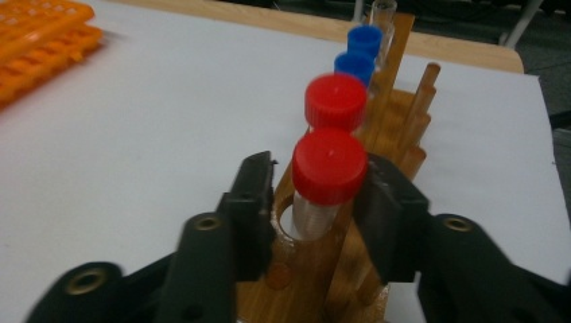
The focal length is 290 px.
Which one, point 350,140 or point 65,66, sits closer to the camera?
point 350,140

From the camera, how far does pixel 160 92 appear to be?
314 mm

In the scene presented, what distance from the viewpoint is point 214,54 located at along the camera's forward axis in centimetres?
35.8

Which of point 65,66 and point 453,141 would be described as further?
point 65,66

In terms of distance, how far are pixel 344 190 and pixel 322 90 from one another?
0.146 feet

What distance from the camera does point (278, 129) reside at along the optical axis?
273mm

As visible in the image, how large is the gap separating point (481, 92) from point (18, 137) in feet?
1.503

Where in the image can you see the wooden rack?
(396, 144)

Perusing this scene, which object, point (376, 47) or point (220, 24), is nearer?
point (376, 47)

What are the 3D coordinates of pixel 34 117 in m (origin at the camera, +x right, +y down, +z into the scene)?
(-0.254, -0.045, 0.294)

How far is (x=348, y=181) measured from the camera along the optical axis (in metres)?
0.064

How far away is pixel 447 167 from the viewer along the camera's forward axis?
238 mm

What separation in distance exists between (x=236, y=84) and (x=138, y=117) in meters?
0.106

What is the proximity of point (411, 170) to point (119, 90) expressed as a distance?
308 millimetres

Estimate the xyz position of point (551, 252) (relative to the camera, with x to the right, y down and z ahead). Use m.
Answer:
(0.176, 0.059, 0.191)

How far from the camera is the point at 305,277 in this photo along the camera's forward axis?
0.342 feet

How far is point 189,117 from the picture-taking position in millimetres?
287

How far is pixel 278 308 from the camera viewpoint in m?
0.099
